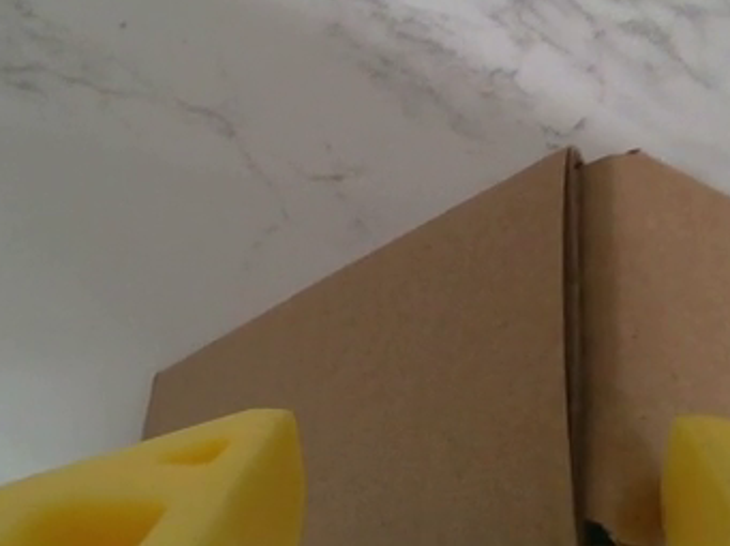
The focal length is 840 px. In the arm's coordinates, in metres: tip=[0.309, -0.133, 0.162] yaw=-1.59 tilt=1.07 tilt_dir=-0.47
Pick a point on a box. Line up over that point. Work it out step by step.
Box: at (651, 350)
Going straight down, the gripper lands at: (105, 497)
Offset right in the picture ~ 0.021 m
Offset up in the picture ~ 0.014 m
Picture right, in the arm's axes = (cos(yaw), sin(yaw)) = (cos(-1.59), sin(-1.59)) = (-0.019, -1.000)
Picture up, in the arm's axes = (-sin(yaw), cos(yaw)) = (1.000, -0.019)
Move = offset right * picture right + offset up * picture up = 0.021 * (-0.019, -1.000) + 0.014 * (1.000, -0.019) = (0.014, -0.021) m
Goal = tip + move = (0.309, -0.133) + (0.014, -0.021) = (0.323, -0.154) m
Length of the move = sqrt(0.014**2 + (-0.021)**2) = 0.025 m
Lined up already (within 0.02 m)? 0.025 >= 0.02, so no
